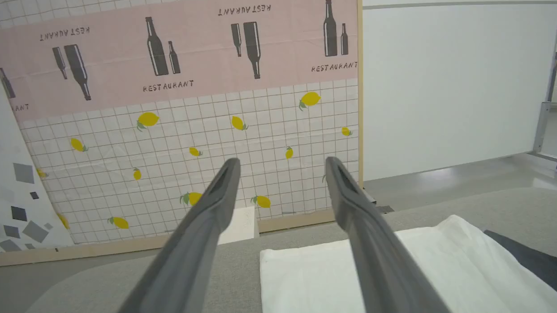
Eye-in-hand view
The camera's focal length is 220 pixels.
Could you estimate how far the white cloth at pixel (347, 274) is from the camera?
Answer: Close to 0.305m.
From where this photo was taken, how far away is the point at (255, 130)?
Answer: It's roughly 0.832m from the lens.
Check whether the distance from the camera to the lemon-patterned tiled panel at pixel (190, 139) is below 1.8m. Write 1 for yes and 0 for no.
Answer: 1
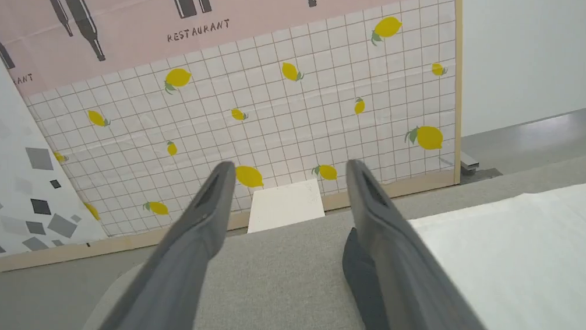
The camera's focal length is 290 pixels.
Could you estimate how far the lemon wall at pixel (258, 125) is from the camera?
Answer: Close to 0.861m.
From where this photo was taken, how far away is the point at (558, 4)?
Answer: It's roughly 0.930m from the lens.
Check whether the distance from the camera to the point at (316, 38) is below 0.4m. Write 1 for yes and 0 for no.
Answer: 0
